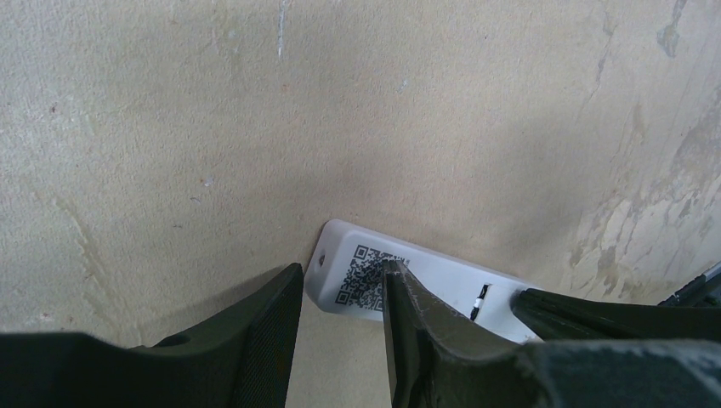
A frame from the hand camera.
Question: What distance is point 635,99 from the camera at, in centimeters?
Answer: 25.7 cm

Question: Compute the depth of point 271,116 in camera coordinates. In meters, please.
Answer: 0.137 m

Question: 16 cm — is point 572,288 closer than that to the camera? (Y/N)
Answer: N

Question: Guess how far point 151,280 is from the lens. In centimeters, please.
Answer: 13.0 cm

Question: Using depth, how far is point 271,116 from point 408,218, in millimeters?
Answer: 82 mm

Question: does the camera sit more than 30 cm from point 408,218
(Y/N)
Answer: N

